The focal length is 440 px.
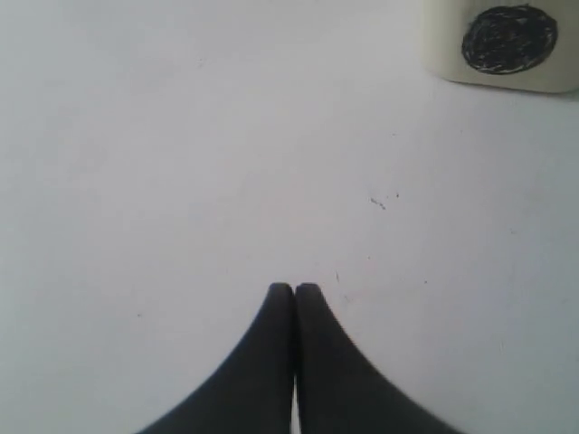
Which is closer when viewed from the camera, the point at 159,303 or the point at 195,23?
the point at 159,303

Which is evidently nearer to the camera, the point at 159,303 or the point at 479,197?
the point at 159,303

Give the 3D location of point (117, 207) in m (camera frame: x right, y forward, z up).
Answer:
(-0.130, 0.341, -0.008)

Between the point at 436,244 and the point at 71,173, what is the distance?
0.29 metres

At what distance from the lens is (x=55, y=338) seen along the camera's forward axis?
0.891ft

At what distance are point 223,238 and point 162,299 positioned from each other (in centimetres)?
5.8

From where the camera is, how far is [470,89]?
15.97 inches

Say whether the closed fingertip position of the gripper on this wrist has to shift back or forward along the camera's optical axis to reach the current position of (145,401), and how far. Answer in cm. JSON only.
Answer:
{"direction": "forward", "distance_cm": 12.3}

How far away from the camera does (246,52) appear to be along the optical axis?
47.9 centimetres

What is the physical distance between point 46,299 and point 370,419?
0.28 meters

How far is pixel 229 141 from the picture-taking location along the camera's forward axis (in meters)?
0.39

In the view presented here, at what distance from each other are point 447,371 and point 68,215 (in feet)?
0.92

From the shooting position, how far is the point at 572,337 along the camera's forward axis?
25.0 centimetres

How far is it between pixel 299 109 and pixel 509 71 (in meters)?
0.18

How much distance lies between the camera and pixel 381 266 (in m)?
0.29

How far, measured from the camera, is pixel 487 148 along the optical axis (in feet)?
1.17

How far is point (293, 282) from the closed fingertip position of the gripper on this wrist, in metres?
0.17

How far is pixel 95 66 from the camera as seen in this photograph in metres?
0.48

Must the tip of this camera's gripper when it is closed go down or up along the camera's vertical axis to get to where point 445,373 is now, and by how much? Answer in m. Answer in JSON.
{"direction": "down", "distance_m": 0.063}

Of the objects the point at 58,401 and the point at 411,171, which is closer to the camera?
the point at 58,401

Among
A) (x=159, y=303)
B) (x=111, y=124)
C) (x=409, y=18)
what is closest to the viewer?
(x=159, y=303)

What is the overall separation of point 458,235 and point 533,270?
0.158 feet

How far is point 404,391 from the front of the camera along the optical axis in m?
0.24

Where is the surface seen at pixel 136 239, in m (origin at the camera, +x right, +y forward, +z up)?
(-0.108, 0.319, -0.030)

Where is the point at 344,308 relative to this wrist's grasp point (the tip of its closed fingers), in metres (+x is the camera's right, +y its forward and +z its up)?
(0.033, 0.152, -0.036)

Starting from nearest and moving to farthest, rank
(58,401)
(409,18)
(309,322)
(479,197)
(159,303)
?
(309,322) < (58,401) < (159,303) < (479,197) < (409,18)

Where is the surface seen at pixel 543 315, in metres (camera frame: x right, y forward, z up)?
(0.148, 0.261, -0.068)
